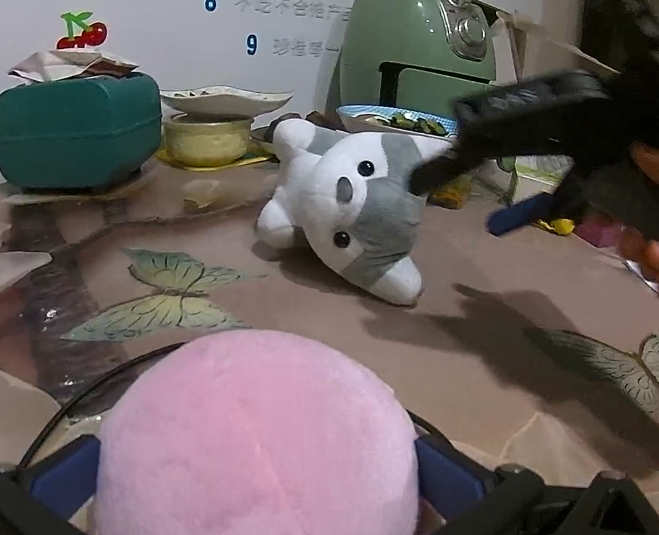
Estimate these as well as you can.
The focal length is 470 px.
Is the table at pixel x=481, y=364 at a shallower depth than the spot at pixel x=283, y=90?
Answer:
Yes
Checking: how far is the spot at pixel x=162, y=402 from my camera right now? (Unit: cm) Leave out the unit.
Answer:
11.8
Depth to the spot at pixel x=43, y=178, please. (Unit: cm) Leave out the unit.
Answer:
47.9
